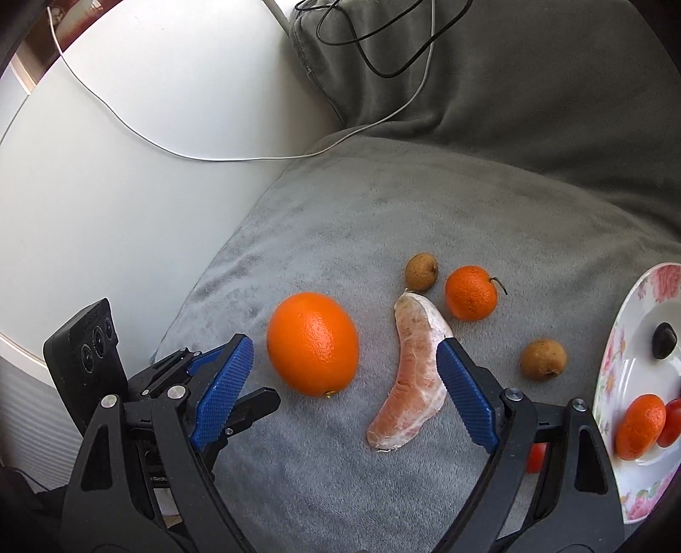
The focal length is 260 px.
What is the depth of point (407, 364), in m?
0.156
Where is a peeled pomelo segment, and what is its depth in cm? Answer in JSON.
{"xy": [417, 396], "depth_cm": 13.3}
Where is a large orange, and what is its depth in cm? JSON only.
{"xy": [313, 342], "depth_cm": 15.2}
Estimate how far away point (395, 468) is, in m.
0.128
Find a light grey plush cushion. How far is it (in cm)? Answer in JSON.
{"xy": [462, 191], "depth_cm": 21.3}
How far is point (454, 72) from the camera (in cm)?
19.1
